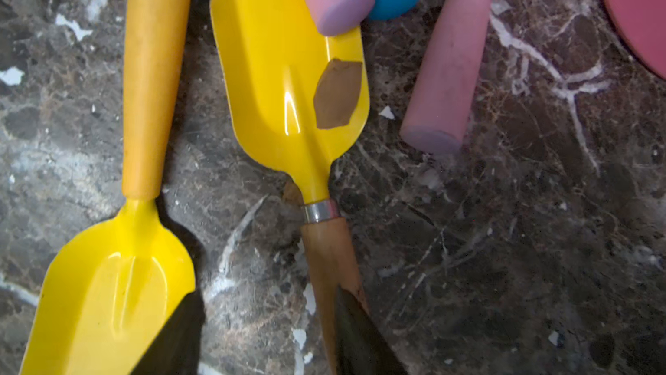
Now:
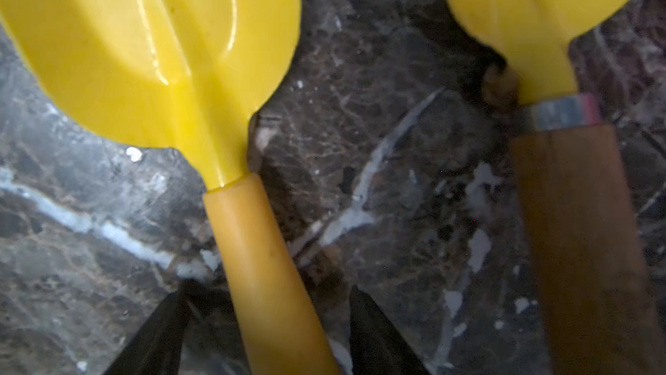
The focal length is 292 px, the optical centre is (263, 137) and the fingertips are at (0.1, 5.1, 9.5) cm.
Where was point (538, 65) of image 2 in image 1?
[306, 182]
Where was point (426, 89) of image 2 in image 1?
[257, 196]
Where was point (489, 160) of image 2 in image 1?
[302, 238]
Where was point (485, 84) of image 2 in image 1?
[285, 193]
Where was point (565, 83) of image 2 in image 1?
[320, 193]
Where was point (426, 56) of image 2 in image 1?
[254, 177]
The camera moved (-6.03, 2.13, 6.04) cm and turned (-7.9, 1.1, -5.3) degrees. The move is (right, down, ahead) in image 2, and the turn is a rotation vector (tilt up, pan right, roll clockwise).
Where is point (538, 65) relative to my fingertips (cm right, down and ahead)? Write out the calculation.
Same point in image 1: (306, 182)
Lens distortion: small
Corrected for the turn = (306, 182) rotated by (7.9, -1.1, 5.3) degrees = (297, 145)
Shift in x = 297 − 538 = -241 px
Pixels from centre = 297 − 263 = 34 px
Depth = (focal length × move right − pixels from centre × move ahead) / shift = (292 × (-6.03) − 34 × 6.04) / (-241) = (-1760.76 − 205.36) / (-241) = -1966.12 / (-241) = 8.2 cm
Right of the camera = (x − centre x) × depth / focal length = (538 − 263) × 8.2 / 292 = 7.7 cm
Down from the camera = (y − centre y) × depth / focal length = (65 − 137) × 8.2 / 292 = -2.0 cm
From the fingertips = (right, down, depth) − fingertips = (7.7, -2.0, 8.2) − (0.1, 5.1, 9.5) = (7.6, -7.1, -1.3) cm
Between the fingers? no
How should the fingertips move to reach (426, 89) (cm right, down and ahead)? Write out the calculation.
Same point in image 1: (257, 196)
Lens distortion: small
Corrected for the turn = (257, 196) rotated by (7.9, -1.1, 5.3) degrees = (248, 154)
Shift in x = 248 − 426 = -178 px
Pixels from centre = 248 − 263 = -15 px
Depth = (focal length × move right − pixels from centre × move ahead) / shift = (292 × (-6.03) − (-15) × 6.04) / (-178) = (-1760.76 − (-90.6)) / (-178) = -1670.16 / (-178) = 9.4 cm
Right of the camera ≈ 5.3 cm
Down from the camera ≈ -1.4 cm
From the fingertips = (right, down, depth) − fingertips = (5.3, -1.4, 9.4) − (0.1, 5.1, 9.5) = (5.2, -6.5, -0.1) cm
Between the fingers? no
